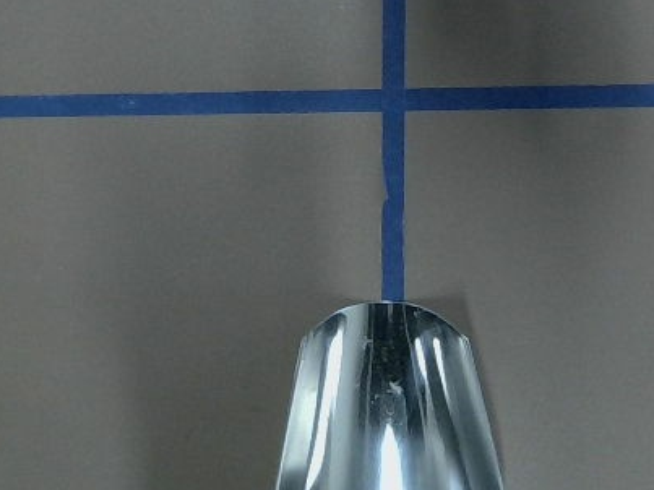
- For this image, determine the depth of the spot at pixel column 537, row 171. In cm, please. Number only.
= 32.5
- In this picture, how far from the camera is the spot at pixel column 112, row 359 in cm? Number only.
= 34.9
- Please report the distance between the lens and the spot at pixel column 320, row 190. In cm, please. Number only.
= 33.6
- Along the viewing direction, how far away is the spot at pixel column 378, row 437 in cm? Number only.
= 31.1
